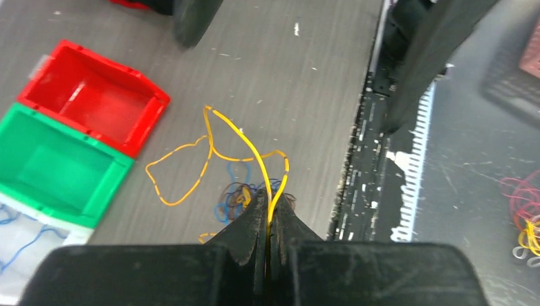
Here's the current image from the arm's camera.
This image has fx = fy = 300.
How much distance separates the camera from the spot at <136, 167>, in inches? 20
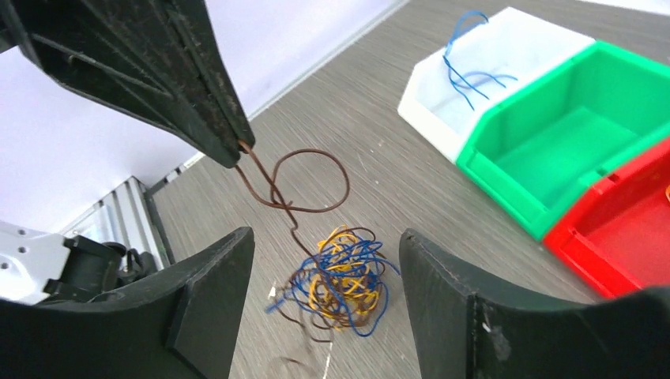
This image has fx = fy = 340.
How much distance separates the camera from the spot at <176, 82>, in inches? 5
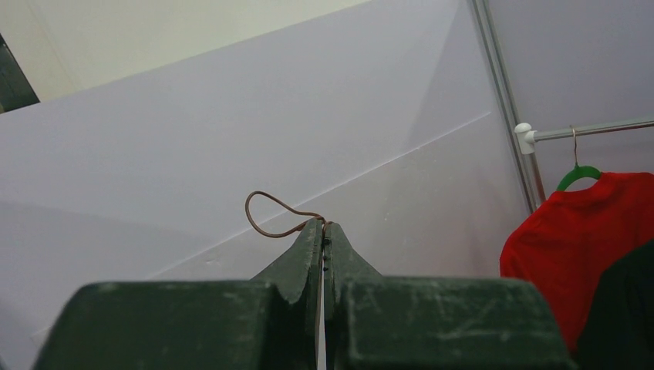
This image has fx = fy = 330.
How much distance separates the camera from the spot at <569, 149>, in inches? 32
